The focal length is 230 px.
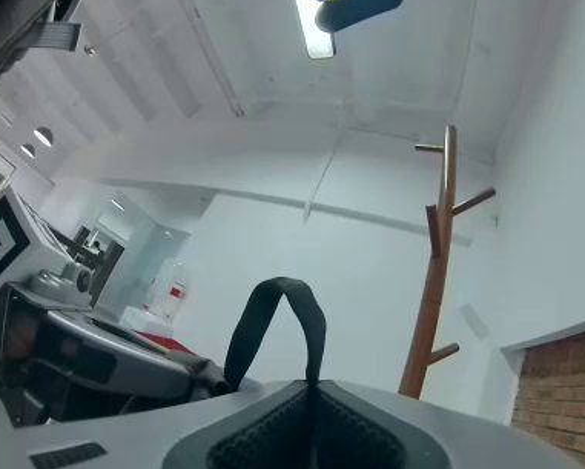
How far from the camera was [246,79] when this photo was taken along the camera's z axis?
8.466 feet

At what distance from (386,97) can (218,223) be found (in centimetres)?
186.0

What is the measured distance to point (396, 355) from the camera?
1.136 meters

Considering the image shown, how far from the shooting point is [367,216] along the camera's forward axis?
5.520ft

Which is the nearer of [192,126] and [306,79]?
[306,79]

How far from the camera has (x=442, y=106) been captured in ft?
5.564

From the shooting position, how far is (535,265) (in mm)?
793

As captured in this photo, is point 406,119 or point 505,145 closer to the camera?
point 505,145

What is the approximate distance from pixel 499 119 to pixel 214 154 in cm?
277.1

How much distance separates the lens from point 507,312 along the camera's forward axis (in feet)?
3.010

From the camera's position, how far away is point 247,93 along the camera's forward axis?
2742 mm

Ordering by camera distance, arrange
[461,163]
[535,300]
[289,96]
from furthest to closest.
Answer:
[289,96], [461,163], [535,300]

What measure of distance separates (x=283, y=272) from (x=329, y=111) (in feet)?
5.788

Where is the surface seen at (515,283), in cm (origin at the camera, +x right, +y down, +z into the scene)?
(119.8, 22.3, 93.0)

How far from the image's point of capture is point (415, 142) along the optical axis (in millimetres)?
1945

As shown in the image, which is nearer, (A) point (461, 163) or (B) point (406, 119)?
(A) point (461, 163)

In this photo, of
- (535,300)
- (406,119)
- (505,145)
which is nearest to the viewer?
(535,300)

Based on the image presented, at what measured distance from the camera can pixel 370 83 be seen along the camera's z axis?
6.146ft

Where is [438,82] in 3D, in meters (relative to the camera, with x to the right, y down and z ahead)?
(1.116, -1.264, 1.553)

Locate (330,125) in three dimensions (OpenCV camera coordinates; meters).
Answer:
(0.379, -1.140, 2.363)

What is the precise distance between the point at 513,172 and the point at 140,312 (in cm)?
278.3

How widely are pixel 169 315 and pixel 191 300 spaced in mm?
207

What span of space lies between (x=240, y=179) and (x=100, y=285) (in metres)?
2.121
